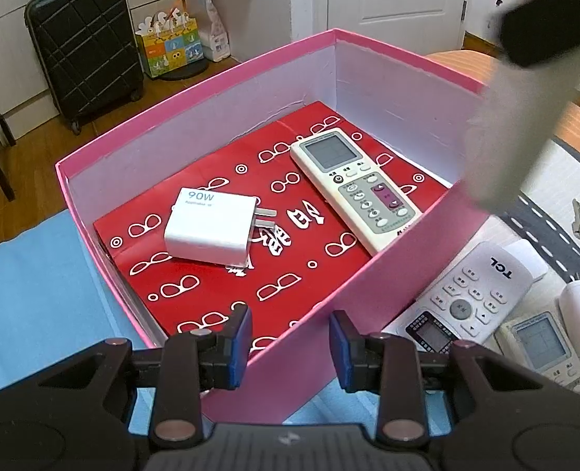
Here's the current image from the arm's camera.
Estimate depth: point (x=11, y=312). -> around 28.7 centimetres
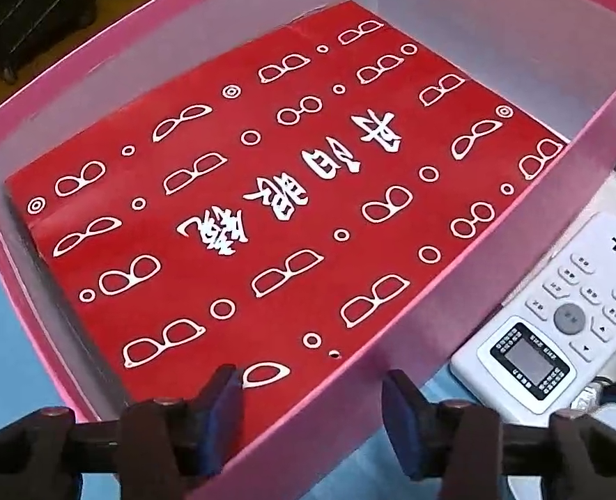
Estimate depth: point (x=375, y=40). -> around 29.7 centimetres
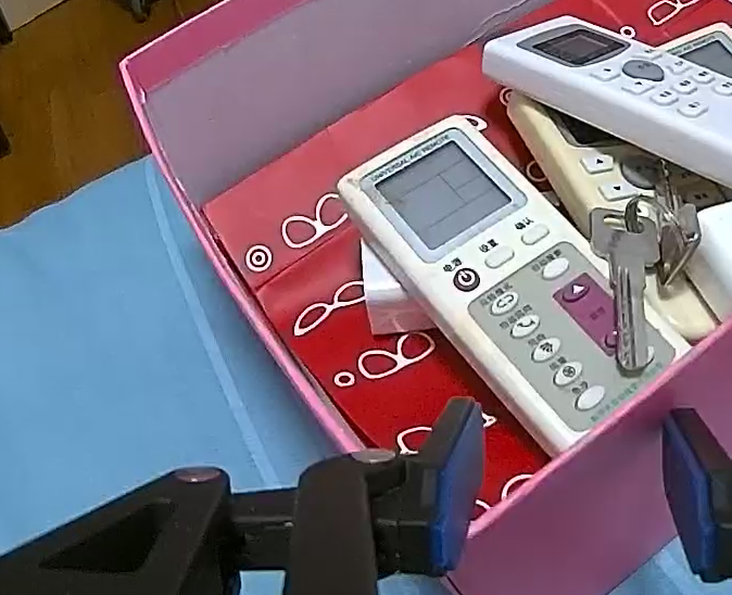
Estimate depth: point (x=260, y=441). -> around 29.1 centimetres
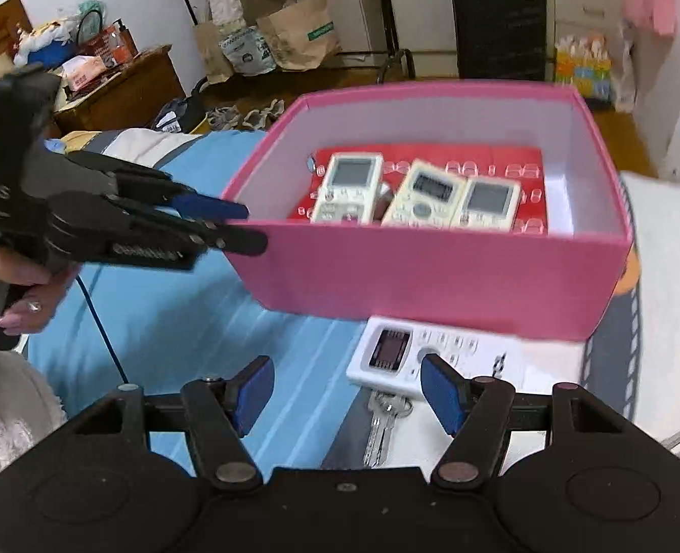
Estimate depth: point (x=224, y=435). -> around 6.9 centimetres
